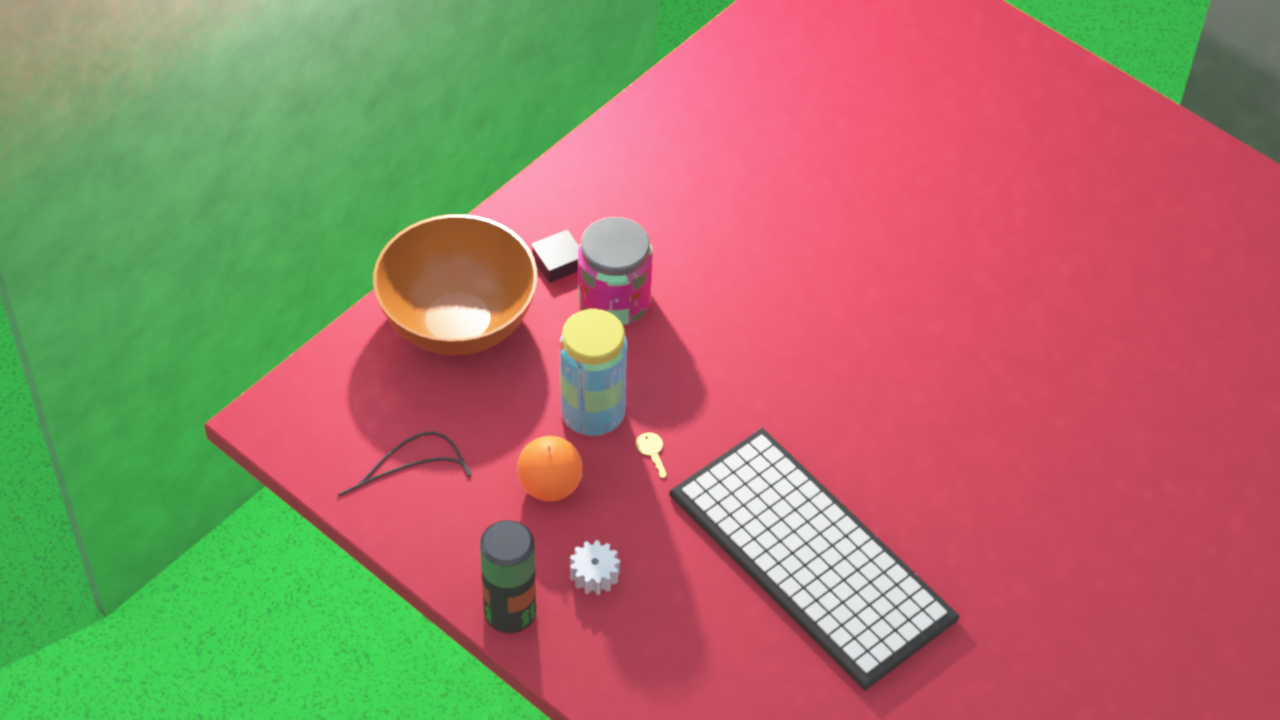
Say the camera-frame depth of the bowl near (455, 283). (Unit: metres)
2.66 metres.
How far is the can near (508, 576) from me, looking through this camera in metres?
2.30 metres.
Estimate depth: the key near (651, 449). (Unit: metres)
2.53 metres.
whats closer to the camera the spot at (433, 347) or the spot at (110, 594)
The spot at (433, 347).
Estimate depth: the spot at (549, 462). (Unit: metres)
2.45 metres.
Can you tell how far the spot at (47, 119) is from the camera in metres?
2.58 metres.
